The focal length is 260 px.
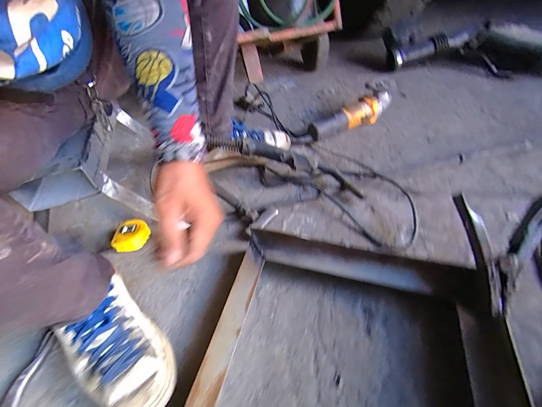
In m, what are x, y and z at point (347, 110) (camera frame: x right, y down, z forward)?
(0.213, -0.258, 0.722)

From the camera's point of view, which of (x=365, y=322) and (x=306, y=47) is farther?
(x=306, y=47)

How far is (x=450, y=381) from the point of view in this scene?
1.083ft

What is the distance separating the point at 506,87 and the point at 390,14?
1.910ft

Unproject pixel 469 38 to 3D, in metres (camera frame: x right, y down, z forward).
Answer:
(0.829, -0.685, 1.084)

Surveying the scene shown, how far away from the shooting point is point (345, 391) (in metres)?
0.347

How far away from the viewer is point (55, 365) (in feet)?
1.286

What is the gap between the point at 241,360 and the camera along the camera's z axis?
0.385m

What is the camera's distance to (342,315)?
0.412m

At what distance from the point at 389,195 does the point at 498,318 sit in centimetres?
30.7

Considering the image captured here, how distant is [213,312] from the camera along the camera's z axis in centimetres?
43.4

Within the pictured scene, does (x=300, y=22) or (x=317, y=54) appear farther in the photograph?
(x=317, y=54)

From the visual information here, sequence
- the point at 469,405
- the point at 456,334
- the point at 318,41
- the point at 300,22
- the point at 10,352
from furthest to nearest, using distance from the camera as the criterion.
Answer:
the point at 318,41, the point at 300,22, the point at 10,352, the point at 456,334, the point at 469,405

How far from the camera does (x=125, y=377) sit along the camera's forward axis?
342mm

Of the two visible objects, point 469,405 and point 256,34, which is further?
point 256,34

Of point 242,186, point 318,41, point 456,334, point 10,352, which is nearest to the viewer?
point 456,334

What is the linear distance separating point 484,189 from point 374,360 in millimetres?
486

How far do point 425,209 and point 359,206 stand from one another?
5.48 inches

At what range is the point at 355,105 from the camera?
74.8cm

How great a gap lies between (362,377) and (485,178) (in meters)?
0.548

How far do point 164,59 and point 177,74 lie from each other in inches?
0.71

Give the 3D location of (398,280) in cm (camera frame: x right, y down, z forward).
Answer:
(19.6, 11.8, 40.0)

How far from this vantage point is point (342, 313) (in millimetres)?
414
